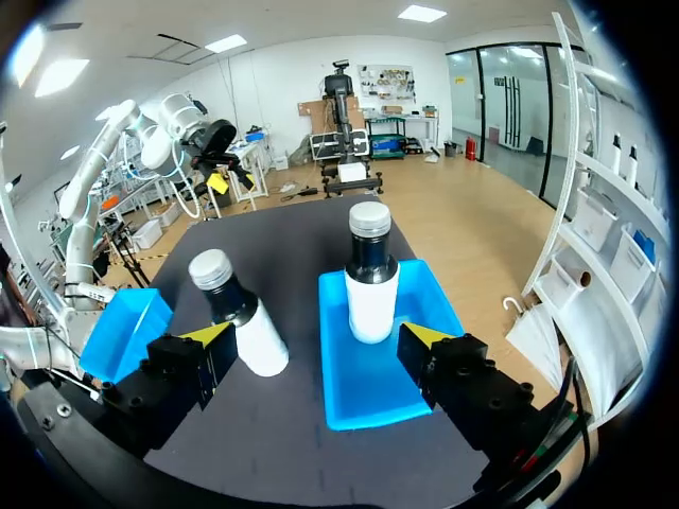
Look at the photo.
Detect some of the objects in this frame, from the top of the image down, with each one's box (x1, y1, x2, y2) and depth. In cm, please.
- white pegboard: [358, 65, 416, 101], 324.7 cm
- cardboard box: [298, 96, 365, 134], 336.7 cm
- red fire extinguisher: [466, 137, 476, 161], 310.8 cm
- white storage bin: [273, 156, 289, 171], 376.9 cm
- black and white bottle: [345, 201, 400, 344], 22.9 cm
- white storage bin: [156, 203, 179, 228], 267.4 cm
- white storage bin: [133, 220, 162, 249], 223.9 cm
- black and white bottle: [189, 249, 289, 376], 23.6 cm
- blue plastic tray: [318, 260, 464, 431], 25.2 cm

